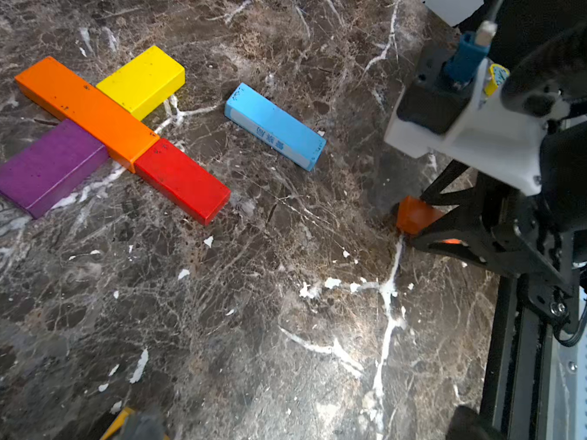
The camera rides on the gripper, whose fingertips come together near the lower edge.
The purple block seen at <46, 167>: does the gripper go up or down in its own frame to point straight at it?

In gripper coordinates, pointing straight at the purple block seen at <46, 167> requires the gripper to move up.

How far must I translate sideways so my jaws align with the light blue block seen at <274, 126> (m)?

I'd say 0.020 m to the left.

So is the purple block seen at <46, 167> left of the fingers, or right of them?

Going by the photo, left.

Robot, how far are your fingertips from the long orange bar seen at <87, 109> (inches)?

The long orange bar seen at <87, 109> is 9.0 in away.

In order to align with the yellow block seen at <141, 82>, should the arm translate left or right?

Left, that's it.

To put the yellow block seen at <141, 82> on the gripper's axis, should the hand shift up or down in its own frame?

To aim directly at the yellow block seen at <141, 82>, the end effector must shift, in its own frame, up.

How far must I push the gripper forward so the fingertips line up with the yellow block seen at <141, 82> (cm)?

Approximately 18.8 cm.

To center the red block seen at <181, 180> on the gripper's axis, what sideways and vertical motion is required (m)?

In the tool frame, pointing the fingers straight at the red block seen at <181, 180> calls for a shift of 0.082 m to the left and 0.037 m up.

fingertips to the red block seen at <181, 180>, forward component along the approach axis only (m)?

0.144 m along the approach axis.

